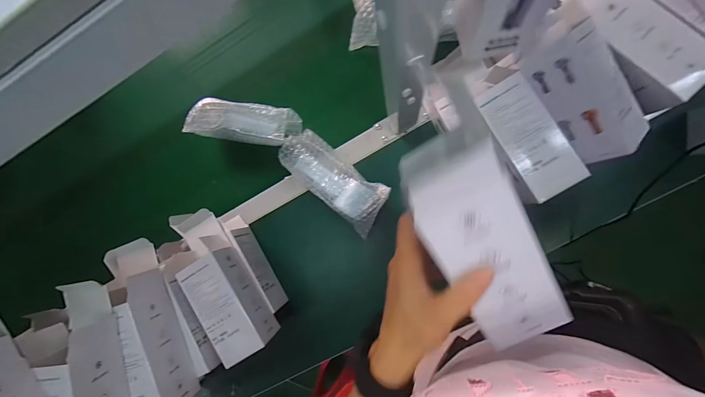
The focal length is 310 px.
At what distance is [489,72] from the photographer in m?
0.455

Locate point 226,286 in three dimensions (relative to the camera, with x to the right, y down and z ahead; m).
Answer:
(-0.189, 0.131, 0.468)

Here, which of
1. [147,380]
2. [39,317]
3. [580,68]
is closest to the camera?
[580,68]

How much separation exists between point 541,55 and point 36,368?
68.9 cm

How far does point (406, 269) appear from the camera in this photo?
0.281m

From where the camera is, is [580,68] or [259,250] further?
[259,250]

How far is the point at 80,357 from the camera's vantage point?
0.353m

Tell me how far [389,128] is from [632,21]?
1.133 feet

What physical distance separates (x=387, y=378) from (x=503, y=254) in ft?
0.487

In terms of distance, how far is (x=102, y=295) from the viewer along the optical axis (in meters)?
0.398

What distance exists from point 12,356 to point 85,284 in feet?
0.290

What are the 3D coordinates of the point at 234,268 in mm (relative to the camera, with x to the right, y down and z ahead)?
(-191, 113, 505)

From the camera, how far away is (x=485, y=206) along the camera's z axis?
0.737 ft

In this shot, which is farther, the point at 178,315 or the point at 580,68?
the point at 178,315

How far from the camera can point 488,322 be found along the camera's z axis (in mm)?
266

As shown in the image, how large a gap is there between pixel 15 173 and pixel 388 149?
607mm

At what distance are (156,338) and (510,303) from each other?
17.60 inches

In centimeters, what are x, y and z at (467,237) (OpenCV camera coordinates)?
(8.4, 2.8, 23.0)

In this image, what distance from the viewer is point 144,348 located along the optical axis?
406mm

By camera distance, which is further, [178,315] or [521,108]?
[178,315]

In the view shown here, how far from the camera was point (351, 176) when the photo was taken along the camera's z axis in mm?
528

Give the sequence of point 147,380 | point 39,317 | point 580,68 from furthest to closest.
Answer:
1. point 39,317
2. point 147,380
3. point 580,68

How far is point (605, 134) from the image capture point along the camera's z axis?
37.7cm
